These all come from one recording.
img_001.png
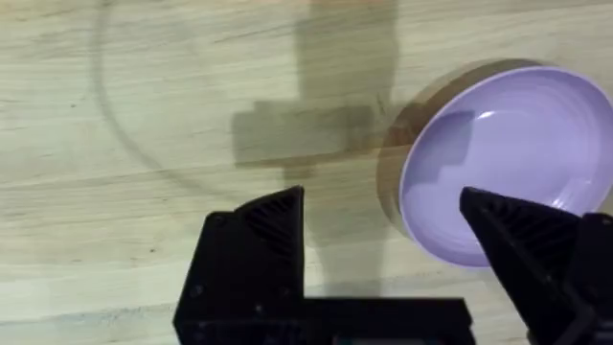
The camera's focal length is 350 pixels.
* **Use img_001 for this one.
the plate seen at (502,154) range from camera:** 29.2 centimeters
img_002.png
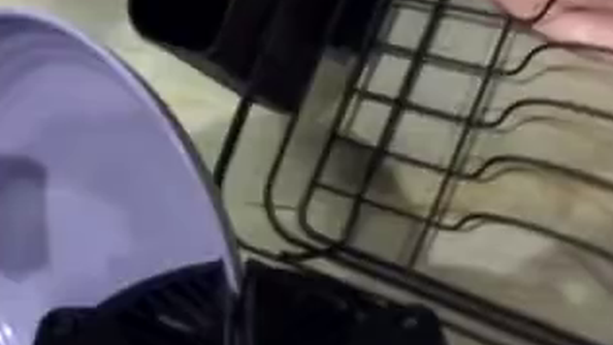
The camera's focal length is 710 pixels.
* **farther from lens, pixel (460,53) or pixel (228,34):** pixel (460,53)
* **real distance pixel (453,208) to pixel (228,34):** 15.8 centimeters
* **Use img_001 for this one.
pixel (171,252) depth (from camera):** 31.5 centimeters
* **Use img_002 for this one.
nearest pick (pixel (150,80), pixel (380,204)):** pixel (380,204)
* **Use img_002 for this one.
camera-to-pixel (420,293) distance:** 37.3 centimeters
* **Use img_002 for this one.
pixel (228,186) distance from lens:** 41.6 centimeters
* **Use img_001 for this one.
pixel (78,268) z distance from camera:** 31.6 centimeters
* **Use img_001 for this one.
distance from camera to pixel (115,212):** 29.4 centimeters
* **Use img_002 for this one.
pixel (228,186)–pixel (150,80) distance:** 9.0 centimeters
